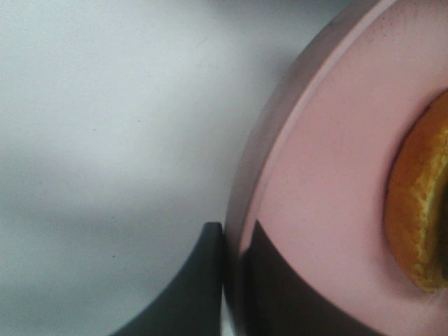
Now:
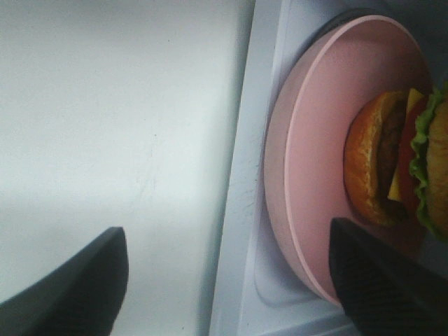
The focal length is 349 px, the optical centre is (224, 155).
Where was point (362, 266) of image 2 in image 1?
on the gripper
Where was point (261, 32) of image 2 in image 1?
out of view
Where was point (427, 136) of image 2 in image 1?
out of view
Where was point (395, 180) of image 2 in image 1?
out of view
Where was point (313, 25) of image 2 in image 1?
out of view
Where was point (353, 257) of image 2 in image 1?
on the gripper
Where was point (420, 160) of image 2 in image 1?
out of view
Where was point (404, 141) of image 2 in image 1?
out of view
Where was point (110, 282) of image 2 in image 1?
on the gripper
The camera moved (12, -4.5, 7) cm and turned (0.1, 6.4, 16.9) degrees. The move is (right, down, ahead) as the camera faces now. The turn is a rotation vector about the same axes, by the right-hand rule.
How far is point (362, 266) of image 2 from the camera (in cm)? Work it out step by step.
Match in image 1: it moves with the camera, so can't triangulate
Depth by eye ≈ 9.4 cm
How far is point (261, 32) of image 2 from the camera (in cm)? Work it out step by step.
Match in image 1: out of view, so can't triangulate
Depth by eye ≈ 23.6 cm
